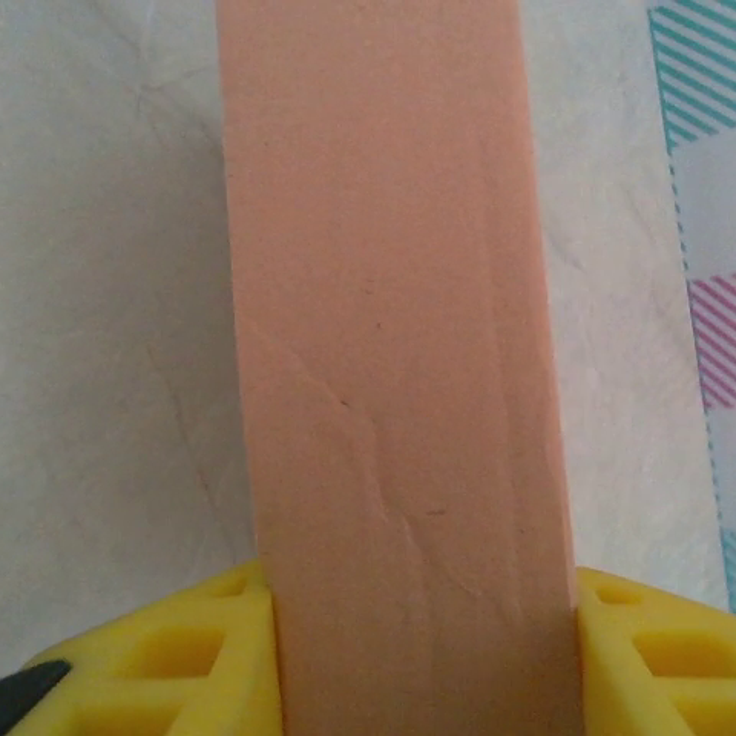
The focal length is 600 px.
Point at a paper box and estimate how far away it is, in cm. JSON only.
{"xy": [400, 353], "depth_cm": 7.7}
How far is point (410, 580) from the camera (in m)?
0.08
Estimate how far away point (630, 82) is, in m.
0.34
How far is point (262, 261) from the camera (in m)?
0.08
